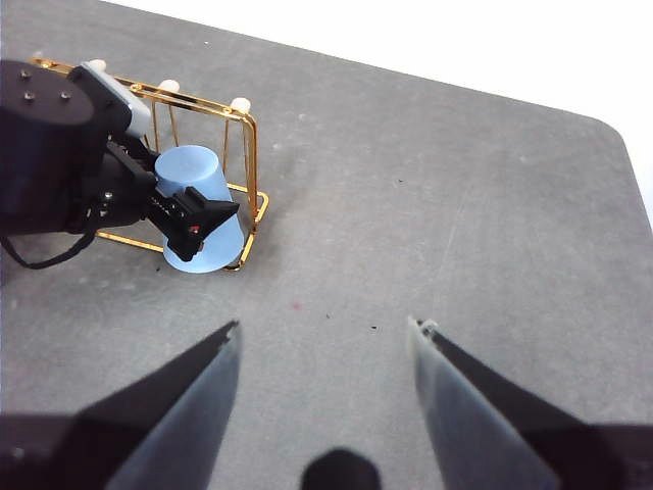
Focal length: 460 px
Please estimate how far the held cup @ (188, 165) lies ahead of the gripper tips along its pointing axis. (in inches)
9.8

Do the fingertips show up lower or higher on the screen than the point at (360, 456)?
higher

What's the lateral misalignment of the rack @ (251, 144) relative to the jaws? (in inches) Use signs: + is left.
+3.1

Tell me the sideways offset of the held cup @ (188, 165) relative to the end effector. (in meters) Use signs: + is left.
+0.116

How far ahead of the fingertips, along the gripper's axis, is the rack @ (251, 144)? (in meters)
0.333

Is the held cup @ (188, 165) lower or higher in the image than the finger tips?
higher

